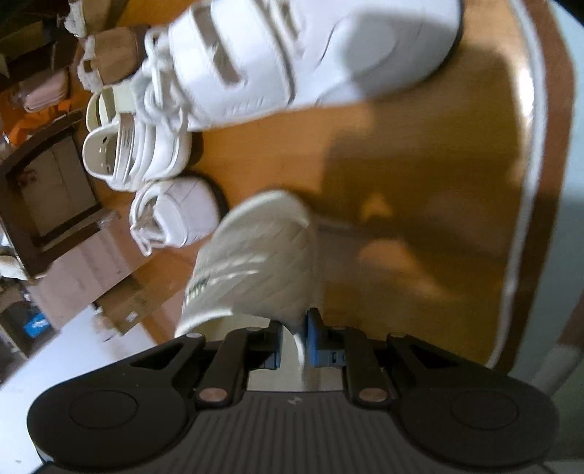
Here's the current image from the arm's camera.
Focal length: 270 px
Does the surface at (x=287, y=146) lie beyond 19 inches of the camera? No.
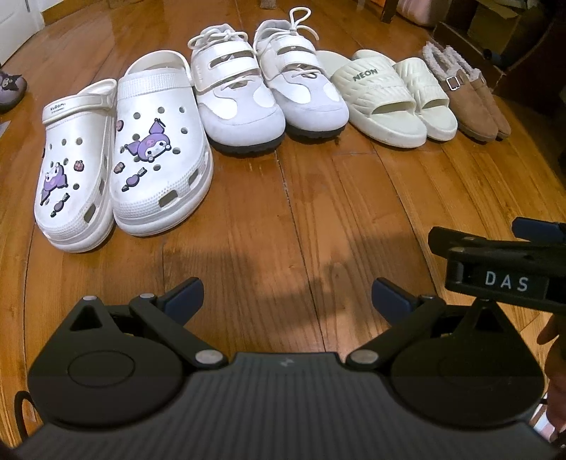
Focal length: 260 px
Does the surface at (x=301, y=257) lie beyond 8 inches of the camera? Yes.
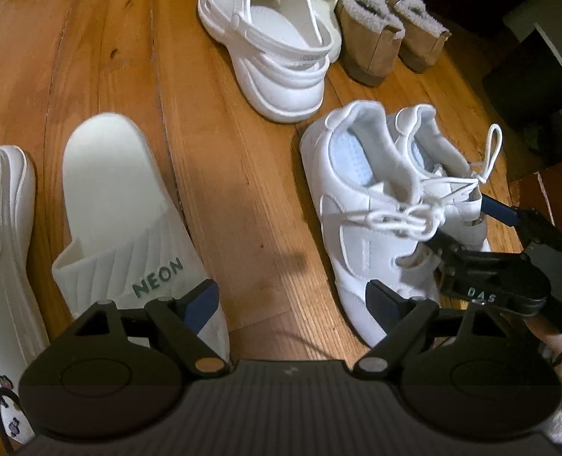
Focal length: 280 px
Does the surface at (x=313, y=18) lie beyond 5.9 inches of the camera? Yes.
